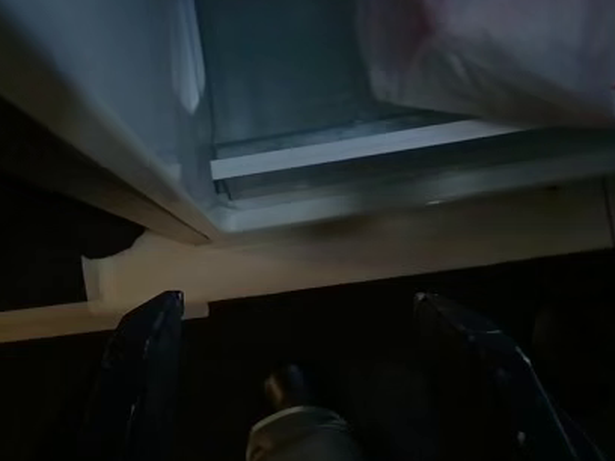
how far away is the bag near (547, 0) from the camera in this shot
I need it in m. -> roughly 0.266 m
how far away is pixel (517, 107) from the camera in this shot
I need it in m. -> roughly 0.324 m
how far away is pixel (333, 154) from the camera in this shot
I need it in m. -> roughly 0.368 m
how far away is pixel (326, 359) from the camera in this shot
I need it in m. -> roughly 0.662 m
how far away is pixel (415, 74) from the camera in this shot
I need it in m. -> roughly 0.314 m
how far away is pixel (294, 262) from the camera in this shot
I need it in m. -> roughly 0.666 m
